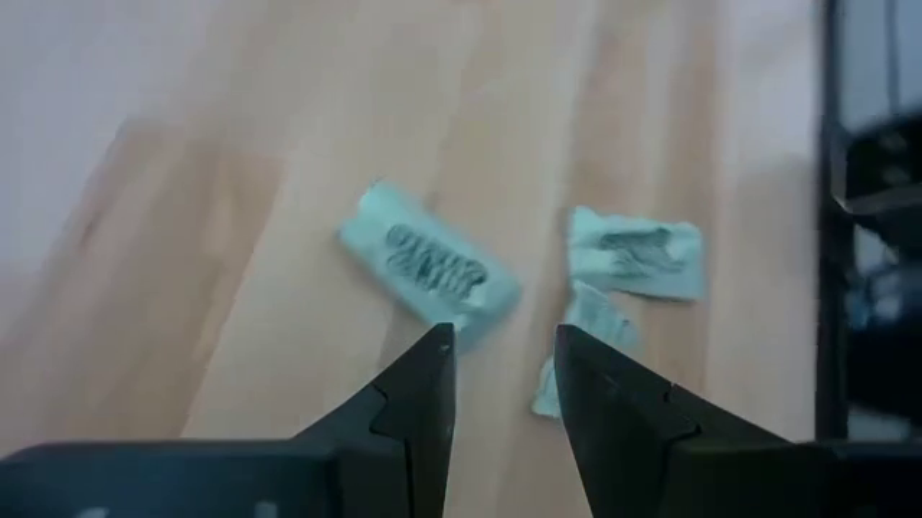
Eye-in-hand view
The longest visible dimension of the green packet at column 442, row 275 is 0.056 meters.
The green packet at column 442, row 275 sits 0.145 meters from the camera.
From the lens, the green-white packet at column 594, row 314 is about 0.160 meters away.
The green packet at column 442, row 275 measures 0.028 meters across.
